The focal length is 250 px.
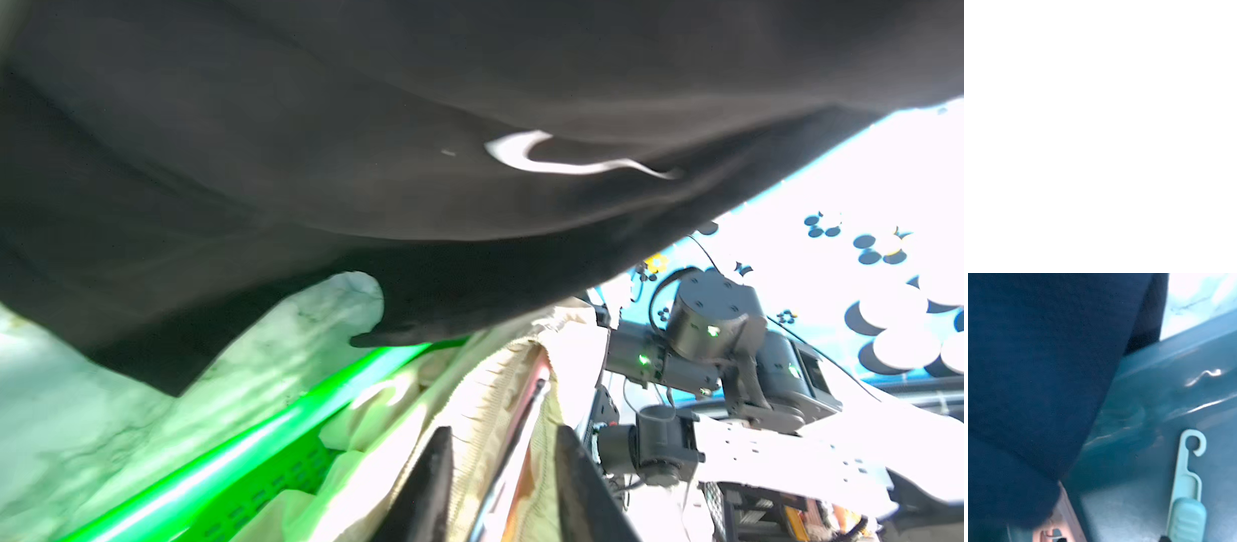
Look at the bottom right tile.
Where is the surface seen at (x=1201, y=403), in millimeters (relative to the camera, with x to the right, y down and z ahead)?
(52, -2, 128)

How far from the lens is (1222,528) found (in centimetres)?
12.2

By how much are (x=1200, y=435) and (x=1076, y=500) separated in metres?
0.075

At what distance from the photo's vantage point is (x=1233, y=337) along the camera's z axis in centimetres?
8.4

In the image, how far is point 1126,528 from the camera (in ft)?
0.435

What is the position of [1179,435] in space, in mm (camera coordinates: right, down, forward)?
(41, 14, 130)

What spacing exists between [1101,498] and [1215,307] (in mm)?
116

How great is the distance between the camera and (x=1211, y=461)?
12.5 cm

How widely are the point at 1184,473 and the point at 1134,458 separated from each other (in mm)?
27

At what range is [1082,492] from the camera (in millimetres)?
140

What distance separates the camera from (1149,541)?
12.9 centimetres

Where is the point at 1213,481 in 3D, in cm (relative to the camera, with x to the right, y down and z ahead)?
(5.7, 3.5, 12.4)

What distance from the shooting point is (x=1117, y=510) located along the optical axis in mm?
134

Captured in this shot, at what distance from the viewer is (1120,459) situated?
136 mm

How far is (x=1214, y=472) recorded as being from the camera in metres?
0.125

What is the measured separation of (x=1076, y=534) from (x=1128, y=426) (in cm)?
5.9
